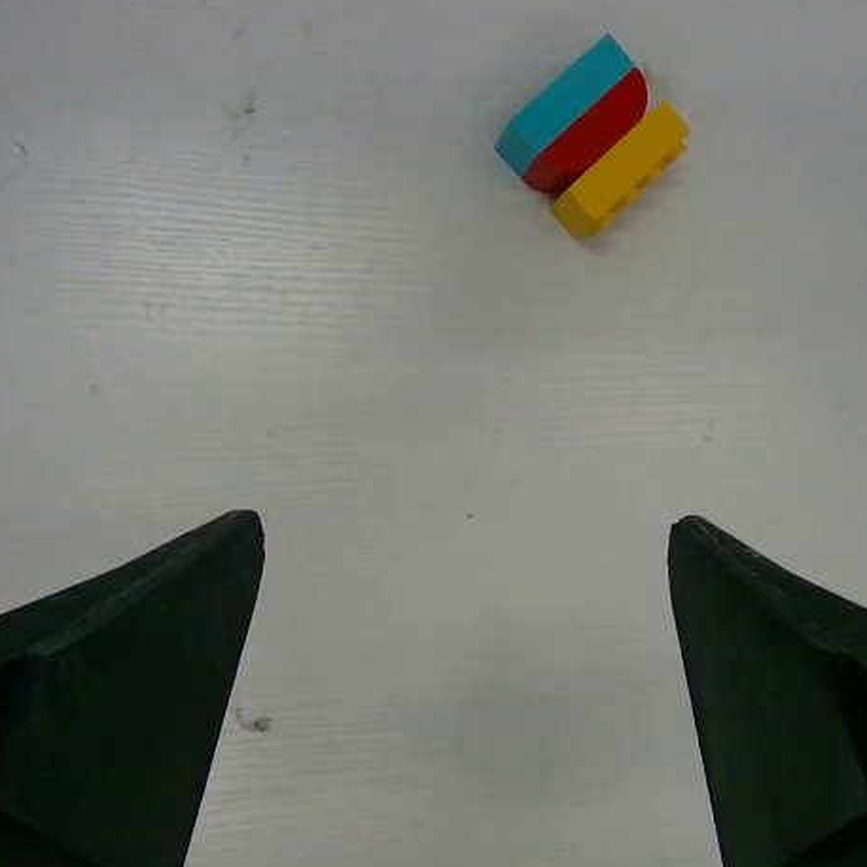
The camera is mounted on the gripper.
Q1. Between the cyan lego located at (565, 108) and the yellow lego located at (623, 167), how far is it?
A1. About 3.6 centimeters

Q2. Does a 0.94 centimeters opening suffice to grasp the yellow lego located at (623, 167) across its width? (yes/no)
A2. No

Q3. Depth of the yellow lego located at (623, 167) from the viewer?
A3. About 32.5 centimeters

